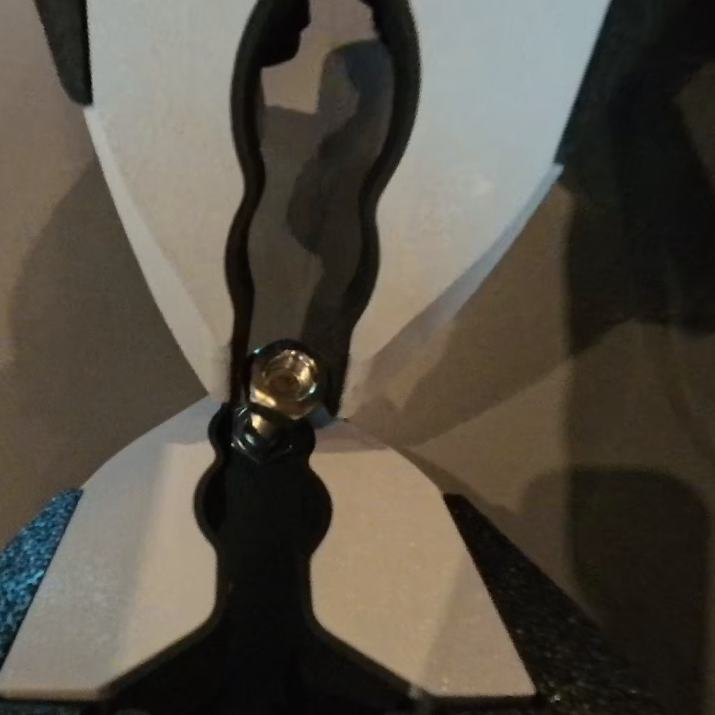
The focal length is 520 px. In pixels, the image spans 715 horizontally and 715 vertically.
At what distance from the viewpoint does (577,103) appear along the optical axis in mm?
85

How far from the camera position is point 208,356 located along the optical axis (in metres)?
0.097

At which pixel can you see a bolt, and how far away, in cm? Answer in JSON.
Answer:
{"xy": [258, 447], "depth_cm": 12.7}

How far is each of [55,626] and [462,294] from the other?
8.3 cm

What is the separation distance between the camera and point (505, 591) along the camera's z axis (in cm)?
7.7

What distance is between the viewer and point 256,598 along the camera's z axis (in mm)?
125

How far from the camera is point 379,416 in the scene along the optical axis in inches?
6.22

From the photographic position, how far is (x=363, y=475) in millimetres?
99

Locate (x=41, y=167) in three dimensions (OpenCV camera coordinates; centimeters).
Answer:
(-9.8, -5.8, 15.7)

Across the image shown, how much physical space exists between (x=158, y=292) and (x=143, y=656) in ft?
0.203

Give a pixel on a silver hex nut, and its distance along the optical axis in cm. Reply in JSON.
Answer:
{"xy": [288, 377], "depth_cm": 10.7}

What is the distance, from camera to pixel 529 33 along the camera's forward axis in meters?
0.081

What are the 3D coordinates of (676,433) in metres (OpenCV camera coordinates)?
(0.099, 0.027, 0.188)

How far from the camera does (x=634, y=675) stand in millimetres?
67
